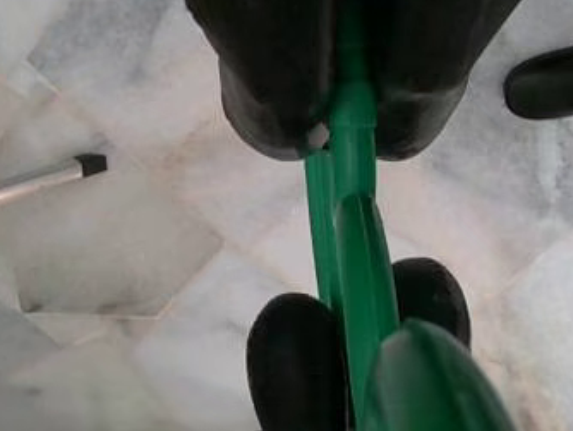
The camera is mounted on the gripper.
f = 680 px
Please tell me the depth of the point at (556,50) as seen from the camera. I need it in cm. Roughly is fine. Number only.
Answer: 67
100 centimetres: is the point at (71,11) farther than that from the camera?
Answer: No
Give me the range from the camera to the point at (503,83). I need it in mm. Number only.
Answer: 698
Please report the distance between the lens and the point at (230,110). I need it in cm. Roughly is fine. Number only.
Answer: 9
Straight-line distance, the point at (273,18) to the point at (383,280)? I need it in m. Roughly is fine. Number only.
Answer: 0.04
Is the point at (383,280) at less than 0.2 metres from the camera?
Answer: Yes
